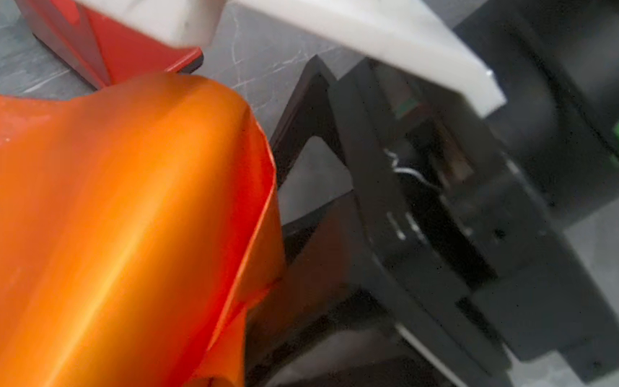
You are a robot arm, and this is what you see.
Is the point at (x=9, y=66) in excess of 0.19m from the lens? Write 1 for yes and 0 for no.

1

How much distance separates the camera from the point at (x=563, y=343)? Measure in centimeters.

Close to 10.6cm.

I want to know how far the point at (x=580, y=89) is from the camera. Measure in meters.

0.103m.

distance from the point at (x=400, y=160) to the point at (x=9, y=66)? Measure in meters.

About 0.349m, straight-line.

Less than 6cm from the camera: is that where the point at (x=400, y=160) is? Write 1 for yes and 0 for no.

0

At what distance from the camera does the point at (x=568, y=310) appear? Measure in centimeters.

It's roughly 10.1cm from the lens.

